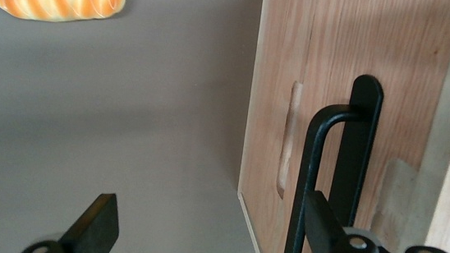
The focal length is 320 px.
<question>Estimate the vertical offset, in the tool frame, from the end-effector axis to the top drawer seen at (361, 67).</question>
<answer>5.3cm up.</answer>
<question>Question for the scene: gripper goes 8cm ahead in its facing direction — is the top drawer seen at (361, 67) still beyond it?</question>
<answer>Nope.</answer>
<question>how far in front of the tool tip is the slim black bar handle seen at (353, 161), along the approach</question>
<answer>3.7cm.</answer>
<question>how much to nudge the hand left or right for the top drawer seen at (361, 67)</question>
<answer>9.5cm to the right.</answer>
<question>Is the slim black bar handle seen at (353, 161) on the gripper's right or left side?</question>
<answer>Right.</answer>
